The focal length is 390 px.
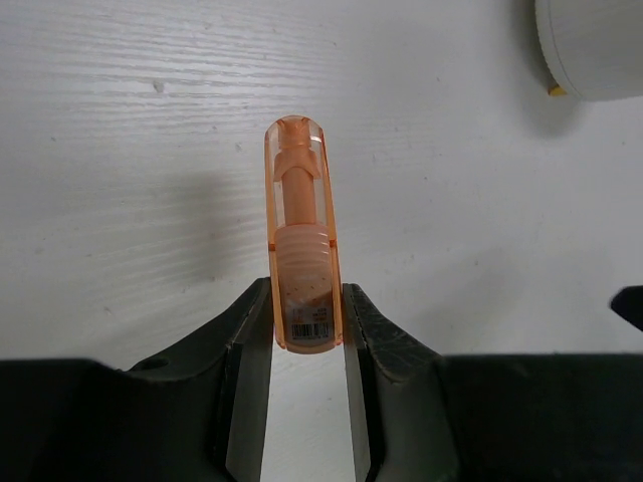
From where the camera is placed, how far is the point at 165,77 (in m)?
0.162

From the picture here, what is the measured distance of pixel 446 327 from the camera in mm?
277

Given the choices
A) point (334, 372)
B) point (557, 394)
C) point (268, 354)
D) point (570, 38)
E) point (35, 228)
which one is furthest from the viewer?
point (570, 38)

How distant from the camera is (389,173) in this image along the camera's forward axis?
0.235 m

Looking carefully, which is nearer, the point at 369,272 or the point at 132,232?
the point at 132,232

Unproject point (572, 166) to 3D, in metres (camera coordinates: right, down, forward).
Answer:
(0.227, -0.074, 0.357)

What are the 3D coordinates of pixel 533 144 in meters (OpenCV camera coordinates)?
(0.171, -0.084, 0.319)

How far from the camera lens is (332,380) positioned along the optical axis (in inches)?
8.85

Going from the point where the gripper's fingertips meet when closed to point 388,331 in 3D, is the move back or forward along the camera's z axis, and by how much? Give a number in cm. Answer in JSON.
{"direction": "back", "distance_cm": 5.5}

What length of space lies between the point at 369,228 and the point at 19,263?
0.538 ft

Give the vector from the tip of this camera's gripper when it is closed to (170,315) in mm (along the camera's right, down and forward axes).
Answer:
(-62, 14, 22)

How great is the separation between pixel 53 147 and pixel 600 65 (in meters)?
0.330

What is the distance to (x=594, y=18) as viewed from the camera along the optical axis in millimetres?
252

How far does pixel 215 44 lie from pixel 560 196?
318 mm

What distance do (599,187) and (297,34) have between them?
13.94 inches

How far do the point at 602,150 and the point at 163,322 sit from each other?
16.96 inches

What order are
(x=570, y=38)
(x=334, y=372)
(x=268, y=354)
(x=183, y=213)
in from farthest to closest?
1. (x=570, y=38)
2. (x=334, y=372)
3. (x=183, y=213)
4. (x=268, y=354)

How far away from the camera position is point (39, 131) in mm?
140

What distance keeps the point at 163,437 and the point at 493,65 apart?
313 mm

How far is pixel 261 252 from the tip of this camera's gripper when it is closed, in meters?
0.052

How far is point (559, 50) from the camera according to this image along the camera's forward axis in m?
0.279

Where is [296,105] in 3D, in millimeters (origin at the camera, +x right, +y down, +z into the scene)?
(-14, -71, 197)

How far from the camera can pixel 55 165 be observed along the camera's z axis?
144mm

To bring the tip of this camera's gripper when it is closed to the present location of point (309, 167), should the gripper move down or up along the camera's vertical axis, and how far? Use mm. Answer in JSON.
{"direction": "up", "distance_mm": 43}

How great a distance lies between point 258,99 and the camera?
0.185 meters

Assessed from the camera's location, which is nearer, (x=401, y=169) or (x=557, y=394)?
(x=557, y=394)

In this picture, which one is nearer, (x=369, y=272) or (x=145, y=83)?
(x=145, y=83)
